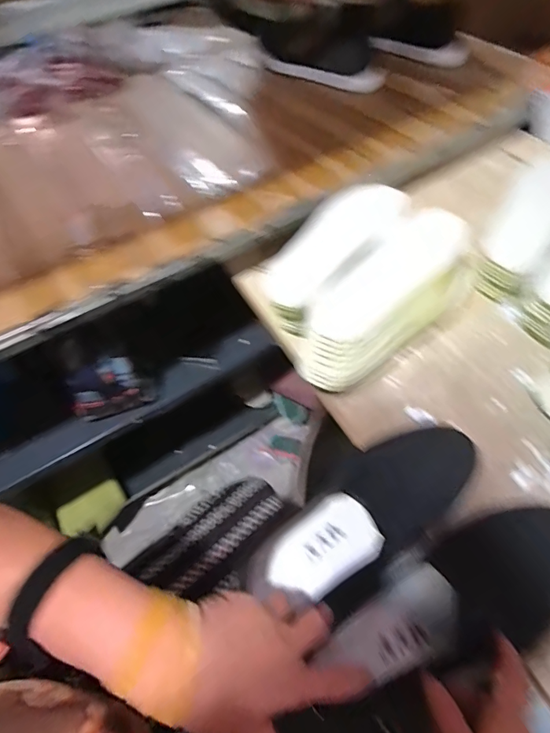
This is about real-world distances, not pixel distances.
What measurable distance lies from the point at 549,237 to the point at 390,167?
0.24m

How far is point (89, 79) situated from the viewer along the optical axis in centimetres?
72.7

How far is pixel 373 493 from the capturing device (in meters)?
0.42

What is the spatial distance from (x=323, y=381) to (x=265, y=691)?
0.28m

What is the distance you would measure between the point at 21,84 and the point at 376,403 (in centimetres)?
83.6

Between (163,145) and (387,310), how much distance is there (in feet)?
1.52

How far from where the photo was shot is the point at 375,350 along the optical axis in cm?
47.8

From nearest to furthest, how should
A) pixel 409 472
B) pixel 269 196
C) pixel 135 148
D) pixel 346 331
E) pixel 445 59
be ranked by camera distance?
pixel 409 472 → pixel 346 331 → pixel 269 196 → pixel 135 148 → pixel 445 59

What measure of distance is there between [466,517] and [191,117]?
0.70m

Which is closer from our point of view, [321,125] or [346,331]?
[346,331]

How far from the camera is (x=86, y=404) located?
654 millimetres

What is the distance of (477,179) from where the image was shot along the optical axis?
24.94 inches

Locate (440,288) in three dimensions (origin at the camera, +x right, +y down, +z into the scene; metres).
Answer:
(0.197, -0.095, 0.513)

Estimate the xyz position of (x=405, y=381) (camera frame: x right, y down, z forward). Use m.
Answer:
(0.157, 0.017, 0.529)

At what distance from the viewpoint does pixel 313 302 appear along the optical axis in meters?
0.49

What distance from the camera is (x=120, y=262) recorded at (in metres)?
0.51

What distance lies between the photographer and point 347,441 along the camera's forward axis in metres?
0.47

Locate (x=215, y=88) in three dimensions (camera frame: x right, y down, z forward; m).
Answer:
(-0.116, -0.543, 0.781)

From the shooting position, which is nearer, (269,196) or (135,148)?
(269,196)

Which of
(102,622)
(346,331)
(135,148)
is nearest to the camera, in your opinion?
(102,622)

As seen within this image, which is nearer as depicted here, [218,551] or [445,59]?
[218,551]

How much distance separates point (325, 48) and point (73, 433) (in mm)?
810

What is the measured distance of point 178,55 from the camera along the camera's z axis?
809mm
